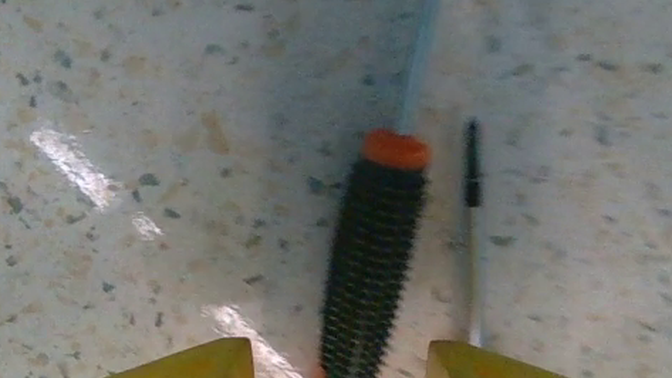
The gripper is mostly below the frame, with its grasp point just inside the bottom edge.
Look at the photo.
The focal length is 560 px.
Question: Give the two-axis move, ignoring depth, that centers the gripper on the screwdriver @ (385, 185). I need it in m. Number only. Positive means right and up.
Answer: +0.007, +0.031

Question: In the direction the gripper is pointing, how far off is the screwdriver @ (385, 185)? I need it in m. Number only.
Answer: 0.009

